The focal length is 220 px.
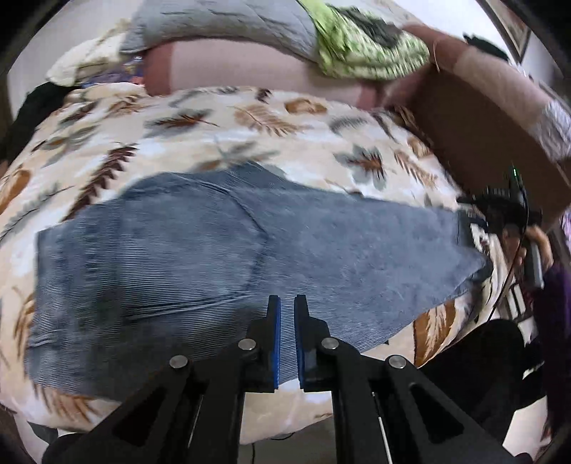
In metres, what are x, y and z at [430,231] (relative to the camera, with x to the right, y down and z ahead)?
(0.233, -0.023, 0.295)

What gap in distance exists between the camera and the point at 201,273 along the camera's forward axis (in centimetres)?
16.0

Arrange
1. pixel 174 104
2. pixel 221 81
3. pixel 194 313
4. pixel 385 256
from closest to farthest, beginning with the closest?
pixel 194 313, pixel 385 256, pixel 174 104, pixel 221 81

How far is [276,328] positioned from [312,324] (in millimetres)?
16

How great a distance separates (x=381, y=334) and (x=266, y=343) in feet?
0.54

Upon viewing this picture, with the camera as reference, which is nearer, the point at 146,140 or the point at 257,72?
the point at 146,140

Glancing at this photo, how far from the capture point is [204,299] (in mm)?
152

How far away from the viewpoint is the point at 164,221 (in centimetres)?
16.1

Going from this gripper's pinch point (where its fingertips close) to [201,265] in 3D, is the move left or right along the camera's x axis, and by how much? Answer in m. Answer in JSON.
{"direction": "left", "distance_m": 0.065}

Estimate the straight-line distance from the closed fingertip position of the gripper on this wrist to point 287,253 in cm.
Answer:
8.0

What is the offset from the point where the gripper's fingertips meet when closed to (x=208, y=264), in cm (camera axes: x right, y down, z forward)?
(-6.0, -2.0, 3.6)

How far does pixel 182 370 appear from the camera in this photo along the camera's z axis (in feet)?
0.20

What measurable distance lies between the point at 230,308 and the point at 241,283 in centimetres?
2.4

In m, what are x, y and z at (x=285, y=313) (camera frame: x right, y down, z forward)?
(0.001, 0.053, 0.166)

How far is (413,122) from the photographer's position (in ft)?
1.98

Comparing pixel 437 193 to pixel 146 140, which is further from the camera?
pixel 437 193

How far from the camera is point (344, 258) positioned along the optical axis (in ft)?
0.72

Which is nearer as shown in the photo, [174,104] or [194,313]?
[194,313]

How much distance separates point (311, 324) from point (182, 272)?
10.9cm

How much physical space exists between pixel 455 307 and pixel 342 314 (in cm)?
22.5

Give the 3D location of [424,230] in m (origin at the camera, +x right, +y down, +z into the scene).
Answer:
(0.215, -0.023, 0.289)

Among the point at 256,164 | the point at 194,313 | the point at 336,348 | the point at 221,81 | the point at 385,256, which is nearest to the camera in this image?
the point at 336,348

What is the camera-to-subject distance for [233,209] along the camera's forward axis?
20.7 centimetres

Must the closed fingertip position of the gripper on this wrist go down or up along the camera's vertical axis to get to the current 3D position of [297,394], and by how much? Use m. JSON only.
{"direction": "down", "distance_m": 0.098}

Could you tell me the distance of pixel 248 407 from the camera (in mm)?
146

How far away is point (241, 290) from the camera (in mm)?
169

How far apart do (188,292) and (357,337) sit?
0.15m
